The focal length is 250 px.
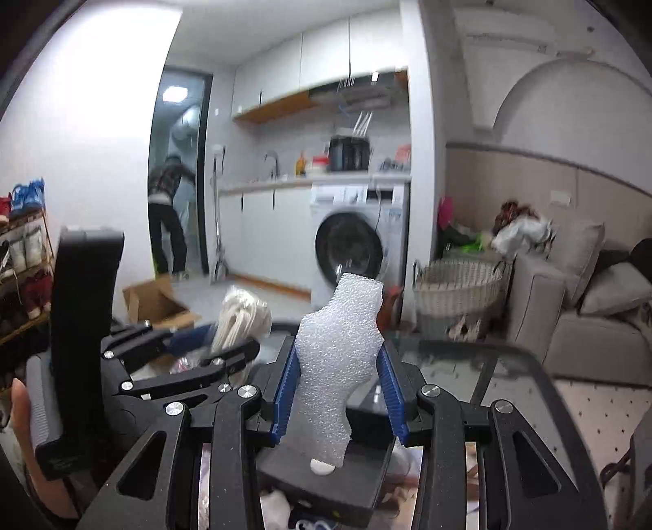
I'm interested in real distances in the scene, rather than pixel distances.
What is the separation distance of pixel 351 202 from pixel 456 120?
3.468 feet

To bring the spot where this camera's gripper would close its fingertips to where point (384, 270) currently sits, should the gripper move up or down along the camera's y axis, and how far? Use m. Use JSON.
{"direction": "up", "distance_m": 0.103}

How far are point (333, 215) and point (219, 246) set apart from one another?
1.359m

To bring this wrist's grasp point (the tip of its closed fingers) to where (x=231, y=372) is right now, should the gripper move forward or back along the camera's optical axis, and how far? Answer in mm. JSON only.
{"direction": "forward", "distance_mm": 34}

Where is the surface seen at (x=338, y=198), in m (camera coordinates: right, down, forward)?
(0.000, -0.488, 1.400)

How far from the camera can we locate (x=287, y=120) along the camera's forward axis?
208.2 centimetres

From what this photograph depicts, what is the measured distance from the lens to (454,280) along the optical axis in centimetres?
128.3

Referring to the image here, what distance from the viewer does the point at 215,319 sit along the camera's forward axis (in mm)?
1537

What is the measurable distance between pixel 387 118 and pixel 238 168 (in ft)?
5.002

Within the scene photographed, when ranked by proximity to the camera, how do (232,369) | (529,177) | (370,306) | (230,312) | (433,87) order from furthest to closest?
(529,177)
(433,87)
(230,312)
(232,369)
(370,306)

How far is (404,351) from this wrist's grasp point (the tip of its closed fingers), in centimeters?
42.3

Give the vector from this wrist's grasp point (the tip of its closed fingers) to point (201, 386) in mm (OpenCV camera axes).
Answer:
(-87, 29, 2)

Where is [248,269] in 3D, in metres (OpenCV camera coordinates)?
(-0.793, -0.112, 2.127)

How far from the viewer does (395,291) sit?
132.8cm

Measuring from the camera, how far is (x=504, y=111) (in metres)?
1.166

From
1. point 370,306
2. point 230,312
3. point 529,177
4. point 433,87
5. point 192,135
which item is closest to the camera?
point 370,306

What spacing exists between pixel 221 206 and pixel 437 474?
2.487 metres

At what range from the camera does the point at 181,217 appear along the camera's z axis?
2034 millimetres

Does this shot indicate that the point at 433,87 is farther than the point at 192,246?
No

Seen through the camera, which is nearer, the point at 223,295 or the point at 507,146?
the point at 507,146

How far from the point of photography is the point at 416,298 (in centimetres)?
111.0

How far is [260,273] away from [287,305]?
474 mm

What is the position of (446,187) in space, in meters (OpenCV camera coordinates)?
(0.769, -0.675, 1.571)

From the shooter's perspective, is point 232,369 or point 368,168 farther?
point 368,168

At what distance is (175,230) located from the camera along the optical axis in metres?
2.019

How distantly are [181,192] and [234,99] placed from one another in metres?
1.108

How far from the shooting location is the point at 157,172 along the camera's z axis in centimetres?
171.1
